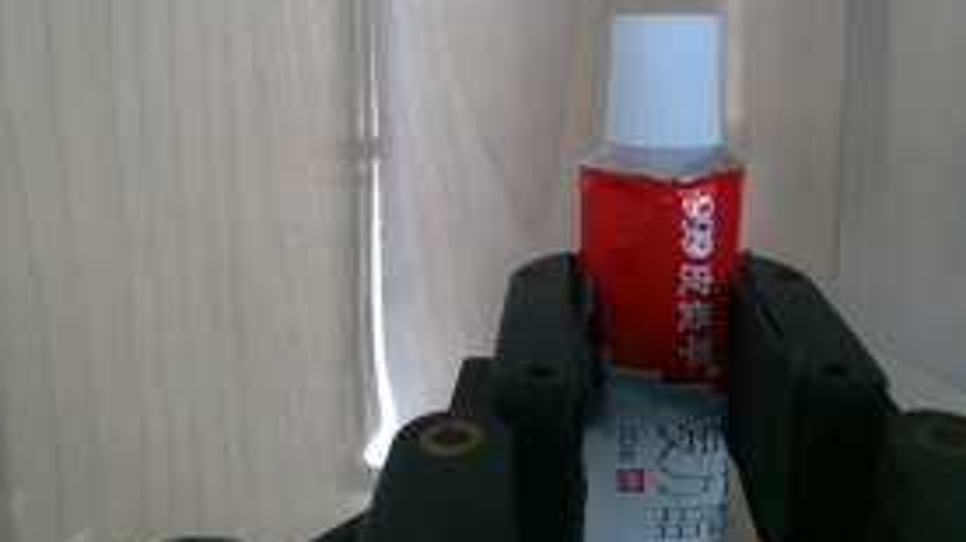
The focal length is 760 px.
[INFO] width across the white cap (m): 0.014
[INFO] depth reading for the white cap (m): 0.091
